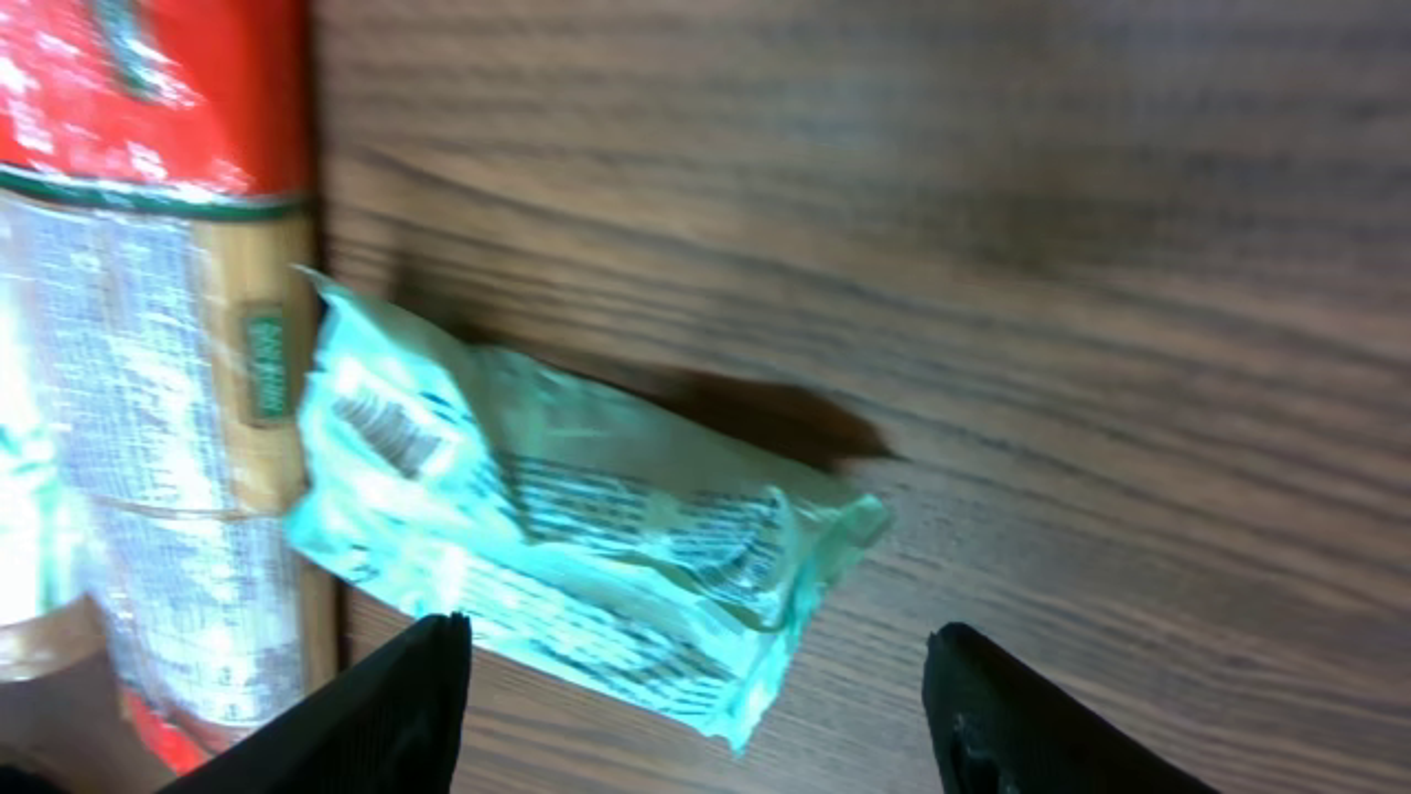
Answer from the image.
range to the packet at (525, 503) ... 0.144 m
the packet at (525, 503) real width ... 0.064 m
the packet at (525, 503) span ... 0.117 m
